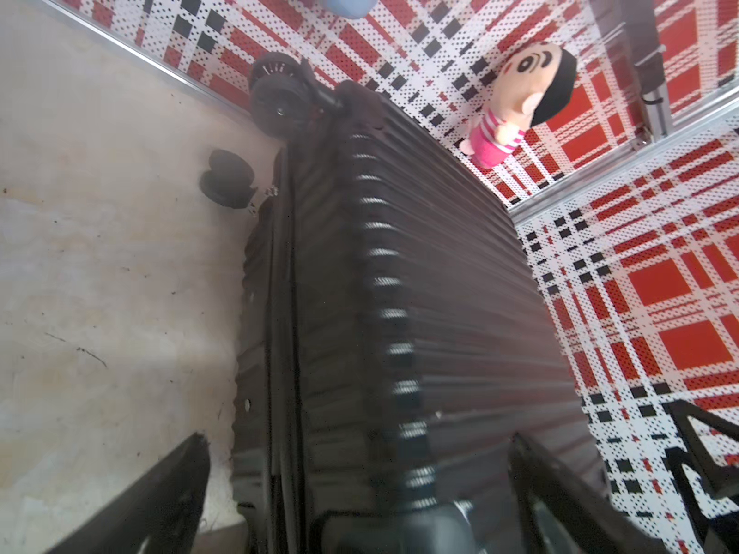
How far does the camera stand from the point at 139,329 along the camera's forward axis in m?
0.271

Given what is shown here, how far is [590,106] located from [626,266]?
301 millimetres

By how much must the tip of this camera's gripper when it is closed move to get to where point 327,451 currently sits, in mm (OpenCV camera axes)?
(-21, 46, 86)

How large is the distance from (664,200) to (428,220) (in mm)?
638

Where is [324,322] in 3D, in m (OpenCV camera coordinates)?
(-0.031, 0.029, 0.210)

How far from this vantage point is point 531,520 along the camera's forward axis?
3.35 inches

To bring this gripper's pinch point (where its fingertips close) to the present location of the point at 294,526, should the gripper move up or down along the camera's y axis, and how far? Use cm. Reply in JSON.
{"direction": "down", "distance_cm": 9.0}

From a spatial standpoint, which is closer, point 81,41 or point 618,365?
point 81,41

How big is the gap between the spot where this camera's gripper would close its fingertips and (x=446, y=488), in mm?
96

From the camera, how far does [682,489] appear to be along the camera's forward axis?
13.51 inches

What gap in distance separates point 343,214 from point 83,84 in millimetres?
338

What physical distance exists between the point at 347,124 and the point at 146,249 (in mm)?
229

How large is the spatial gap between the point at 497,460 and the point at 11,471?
0.315 m

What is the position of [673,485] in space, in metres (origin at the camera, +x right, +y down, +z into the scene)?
(0.501, 0.322, 0.539)

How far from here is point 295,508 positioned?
0.186m

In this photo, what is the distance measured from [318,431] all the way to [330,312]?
6.9cm

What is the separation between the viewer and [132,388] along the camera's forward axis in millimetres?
253

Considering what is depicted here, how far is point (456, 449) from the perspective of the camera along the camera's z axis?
18.0 cm

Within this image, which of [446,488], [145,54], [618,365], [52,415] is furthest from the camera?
[618,365]

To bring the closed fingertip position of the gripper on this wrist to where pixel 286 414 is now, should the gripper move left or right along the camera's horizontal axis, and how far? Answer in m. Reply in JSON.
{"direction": "left", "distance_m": 0.052}

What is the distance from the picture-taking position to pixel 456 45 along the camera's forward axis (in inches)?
18.45

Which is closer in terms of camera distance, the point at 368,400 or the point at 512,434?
the point at 368,400

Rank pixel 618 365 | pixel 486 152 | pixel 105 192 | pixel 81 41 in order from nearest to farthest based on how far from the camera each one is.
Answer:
pixel 105 192, pixel 81 41, pixel 486 152, pixel 618 365

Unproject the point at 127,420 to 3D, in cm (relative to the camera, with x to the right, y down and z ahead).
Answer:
(-19.6, 10.9, 24.4)

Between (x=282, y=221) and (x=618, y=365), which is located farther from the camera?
(x=618, y=365)

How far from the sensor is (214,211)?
0.371 metres

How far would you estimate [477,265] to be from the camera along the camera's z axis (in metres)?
0.307
